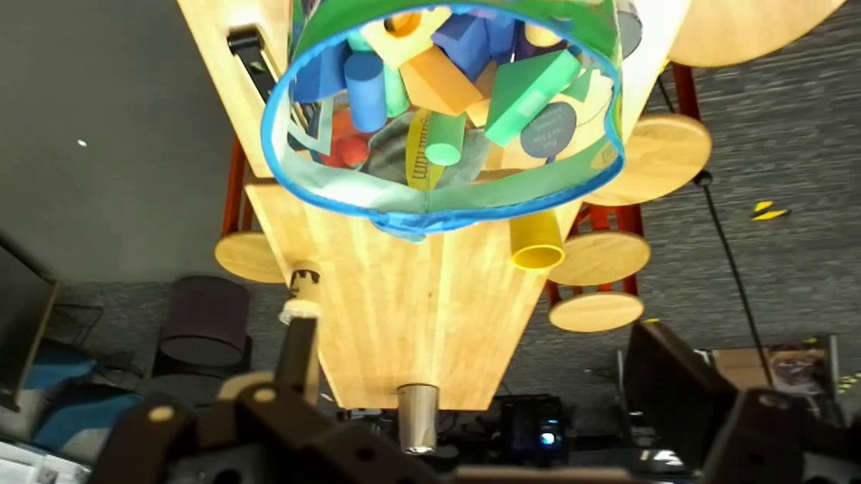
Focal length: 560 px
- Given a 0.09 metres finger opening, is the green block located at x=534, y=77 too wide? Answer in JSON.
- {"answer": false}
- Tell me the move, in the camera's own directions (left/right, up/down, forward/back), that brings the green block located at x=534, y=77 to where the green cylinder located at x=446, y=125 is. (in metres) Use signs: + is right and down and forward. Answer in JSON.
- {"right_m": -0.077, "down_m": 0.030, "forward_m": 0.057}
